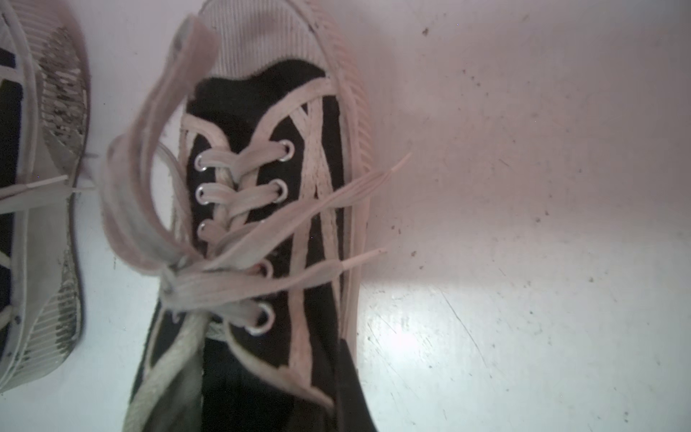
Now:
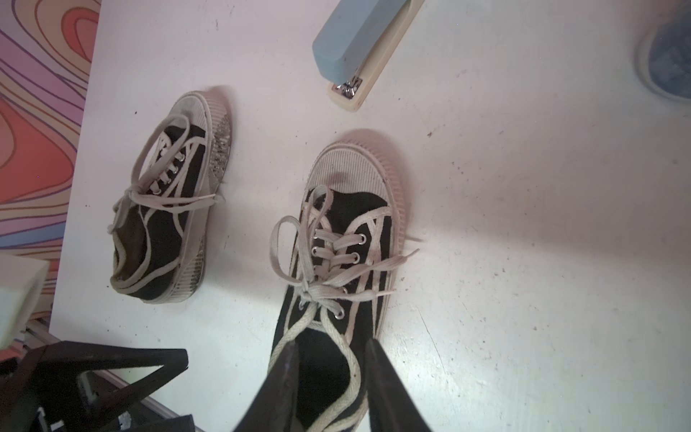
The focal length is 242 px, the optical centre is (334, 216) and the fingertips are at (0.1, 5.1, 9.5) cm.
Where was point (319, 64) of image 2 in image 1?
out of view
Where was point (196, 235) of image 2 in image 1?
[48, 257]
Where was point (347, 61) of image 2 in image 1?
out of view
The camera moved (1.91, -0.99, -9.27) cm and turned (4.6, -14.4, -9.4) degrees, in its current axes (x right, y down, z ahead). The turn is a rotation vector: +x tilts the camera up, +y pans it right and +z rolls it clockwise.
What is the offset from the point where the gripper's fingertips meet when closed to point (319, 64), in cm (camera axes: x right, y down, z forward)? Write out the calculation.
Same point in image 1: out of view, so can't triangulate
Estimated depth ~ 21.3 cm
Right of the camera ~ -1.3 cm
Down from the camera ~ -12.4 cm
From the fingertips = (right, down, depth) - fingertips = (-1.3, -12.4, 21.3) - (0.1, 5.1, 9.5) = (-1.4, -17.5, 11.8) cm
Between the fingers? no
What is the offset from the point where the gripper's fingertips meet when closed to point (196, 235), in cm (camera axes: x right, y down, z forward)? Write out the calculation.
Same point in image 1: (48, 257)
Lens distortion: small
Without the rotation = (48, 257) rotated by (-4.6, 14.4, 9.4) degrees = (157, 233)
Parallax in x = 157 - 196 = -39 px
Pixels from centre = 157 - 334 = -177 px
Depth = (focal length * move right - pixels from centre * move ahead) / parallax = (242 * 1.91 - (-177) * (-9.27)) / (-39) = (462.22 - 1640.79) / (-39) = -1178.57 / (-39) = 30.2 cm
Right of the camera = (x - centre x) * depth / focal length = (196 - 334) * 30.2 / 242 = -17.2 cm
Down from the camera = (y - centre y) * depth / focal length = (235 - 216) * 30.2 / 242 = 2.4 cm
From the fingertips = (right, down, depth) - fingertips = (-17.2, 2.4, 30.2) - (0.1, 5.1, 9.5) = (-17.3, -2.7, 20.7) cm
Between the fingers? no
